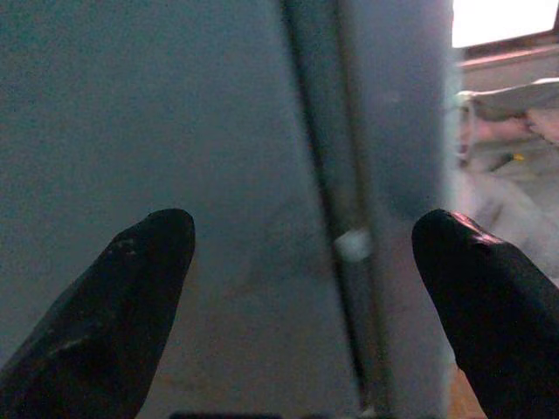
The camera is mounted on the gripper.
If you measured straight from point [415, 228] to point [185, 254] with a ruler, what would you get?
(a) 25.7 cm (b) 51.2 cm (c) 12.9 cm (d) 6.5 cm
d
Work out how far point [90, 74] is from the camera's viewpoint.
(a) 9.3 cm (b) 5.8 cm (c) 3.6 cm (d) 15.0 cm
a
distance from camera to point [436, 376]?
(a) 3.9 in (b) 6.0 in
b
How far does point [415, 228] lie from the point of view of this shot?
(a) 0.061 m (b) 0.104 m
b
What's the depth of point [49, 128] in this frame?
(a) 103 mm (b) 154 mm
a
